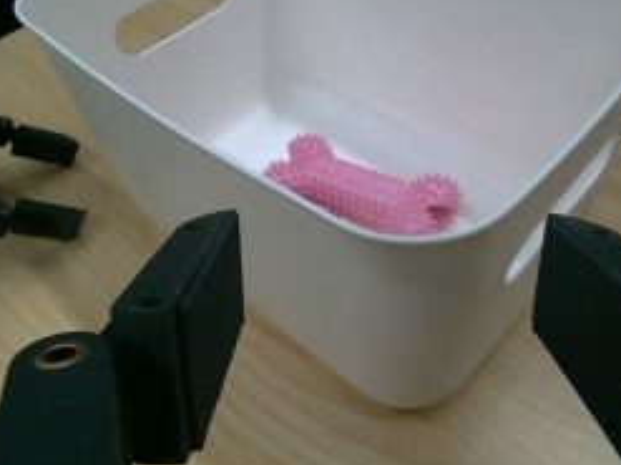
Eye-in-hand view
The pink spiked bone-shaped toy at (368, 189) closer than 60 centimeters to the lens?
yes
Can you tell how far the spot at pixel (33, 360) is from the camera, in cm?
approximately 6.9 centimeters
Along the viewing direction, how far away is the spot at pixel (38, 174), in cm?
approximately 40.7 centimeters
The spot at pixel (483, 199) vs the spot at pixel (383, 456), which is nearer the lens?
the spot at pixel (383, 456)
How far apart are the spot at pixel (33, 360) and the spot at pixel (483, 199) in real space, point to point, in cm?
approximately 29.9 centimeters
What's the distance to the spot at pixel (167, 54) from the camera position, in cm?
approximately 34.4 centimeters
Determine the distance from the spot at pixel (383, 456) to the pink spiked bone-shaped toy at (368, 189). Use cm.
approximately 14.0 centimeters
